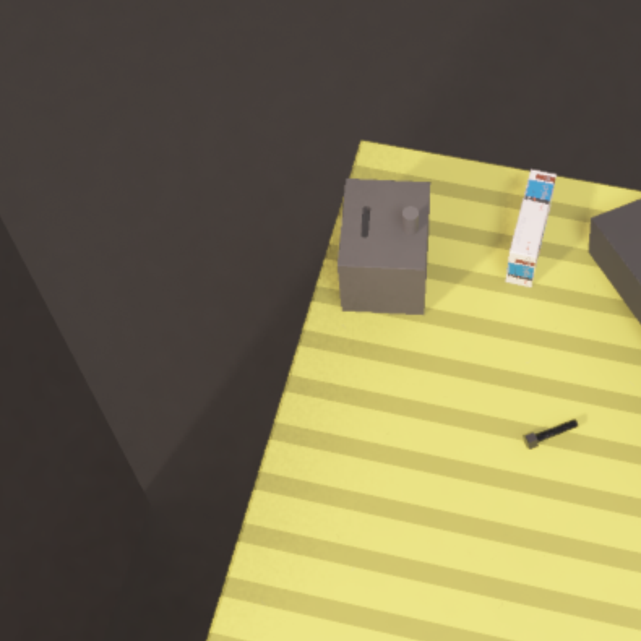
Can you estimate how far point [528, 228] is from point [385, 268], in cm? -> roughly 10cm
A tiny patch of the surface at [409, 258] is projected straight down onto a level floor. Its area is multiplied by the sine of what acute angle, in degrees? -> roughly 90°
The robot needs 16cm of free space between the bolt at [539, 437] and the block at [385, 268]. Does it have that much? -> no
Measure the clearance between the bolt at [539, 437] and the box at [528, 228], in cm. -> roughly 10cm
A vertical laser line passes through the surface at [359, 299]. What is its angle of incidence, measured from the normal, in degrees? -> roughly 90°
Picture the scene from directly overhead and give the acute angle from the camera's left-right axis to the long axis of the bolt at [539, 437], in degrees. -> roughly 21°
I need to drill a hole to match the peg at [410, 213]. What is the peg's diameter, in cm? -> roughly 1cm
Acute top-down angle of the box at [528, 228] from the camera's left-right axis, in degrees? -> roughly 74°
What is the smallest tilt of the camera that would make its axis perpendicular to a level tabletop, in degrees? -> roughly 30°
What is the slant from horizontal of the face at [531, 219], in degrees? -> roughly 0°
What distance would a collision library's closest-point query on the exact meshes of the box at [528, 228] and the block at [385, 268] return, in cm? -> roughly 5cm
